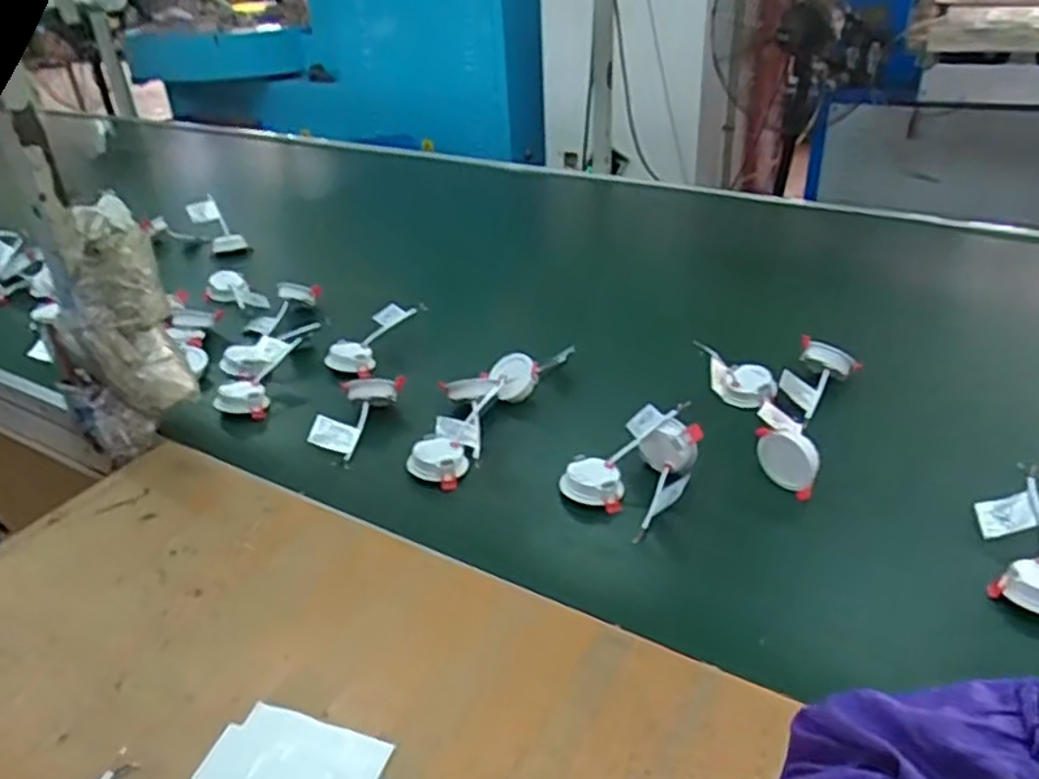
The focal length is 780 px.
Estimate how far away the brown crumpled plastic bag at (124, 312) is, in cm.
95.4
